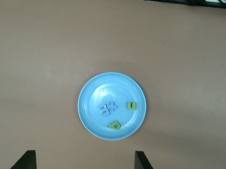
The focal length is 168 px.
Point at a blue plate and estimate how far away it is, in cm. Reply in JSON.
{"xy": [94, 95], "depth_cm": 51.3}
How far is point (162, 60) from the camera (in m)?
0.48
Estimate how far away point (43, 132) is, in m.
0.55
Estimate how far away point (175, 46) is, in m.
0.48
